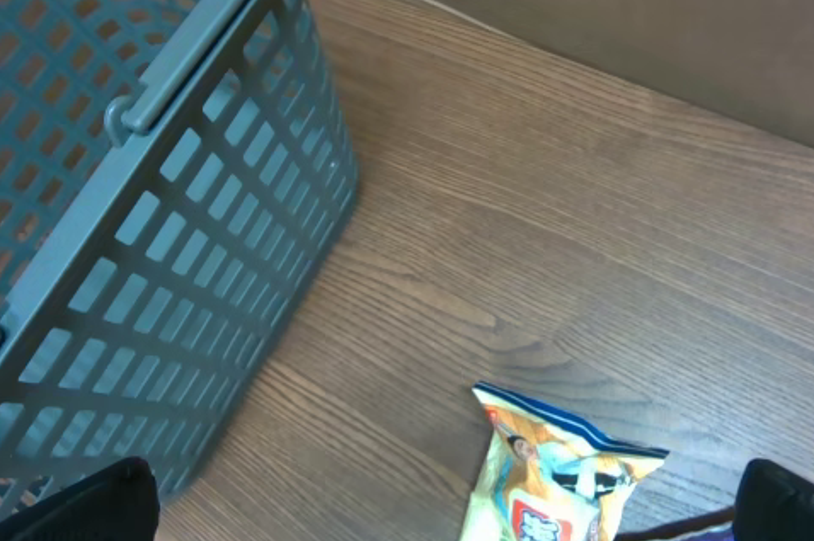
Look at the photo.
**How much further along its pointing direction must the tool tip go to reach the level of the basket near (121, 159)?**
Close to 5.9 in.

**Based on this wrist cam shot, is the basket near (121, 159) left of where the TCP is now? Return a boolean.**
true

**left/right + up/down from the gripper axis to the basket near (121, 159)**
You'd move 4.9 in to the left and 1.0 in up.

